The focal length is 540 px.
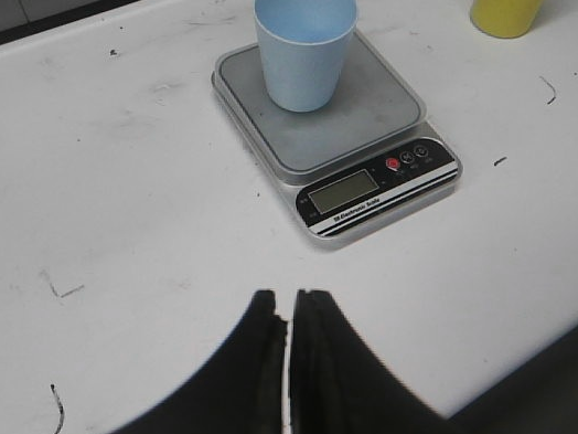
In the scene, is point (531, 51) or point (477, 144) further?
point (531, 51)

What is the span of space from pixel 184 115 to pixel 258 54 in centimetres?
8.6

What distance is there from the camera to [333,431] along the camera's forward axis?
0.076 m

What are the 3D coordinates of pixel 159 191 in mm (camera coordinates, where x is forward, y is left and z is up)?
(444, 106, 21)

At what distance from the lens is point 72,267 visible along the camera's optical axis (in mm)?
407

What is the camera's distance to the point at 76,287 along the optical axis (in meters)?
0.398

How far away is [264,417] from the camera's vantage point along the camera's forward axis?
7.2 centimetres

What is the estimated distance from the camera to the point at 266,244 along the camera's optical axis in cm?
42.2

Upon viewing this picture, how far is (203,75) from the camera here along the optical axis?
0.516 metres

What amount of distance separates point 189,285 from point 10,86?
26.5 centimetres

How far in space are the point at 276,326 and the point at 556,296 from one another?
14.34 inches

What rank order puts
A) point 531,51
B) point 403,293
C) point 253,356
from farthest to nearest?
point 531,51, point 403,293, point 253,356

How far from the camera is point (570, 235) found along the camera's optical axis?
435 mm

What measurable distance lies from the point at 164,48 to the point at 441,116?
0.276 meters

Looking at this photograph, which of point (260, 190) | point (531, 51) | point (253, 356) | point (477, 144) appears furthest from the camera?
point (531, 51)

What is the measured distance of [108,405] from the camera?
357 mm

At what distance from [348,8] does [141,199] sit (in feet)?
0.716

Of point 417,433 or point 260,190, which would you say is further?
point 260,190

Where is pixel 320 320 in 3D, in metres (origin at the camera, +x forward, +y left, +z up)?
(0.105, -0.006, -0.020)

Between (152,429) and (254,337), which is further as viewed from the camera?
(254,337)

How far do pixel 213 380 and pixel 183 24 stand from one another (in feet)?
1.735

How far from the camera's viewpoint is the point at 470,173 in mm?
465

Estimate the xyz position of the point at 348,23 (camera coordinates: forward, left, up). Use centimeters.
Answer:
(39.1, -4.3, 14.0)
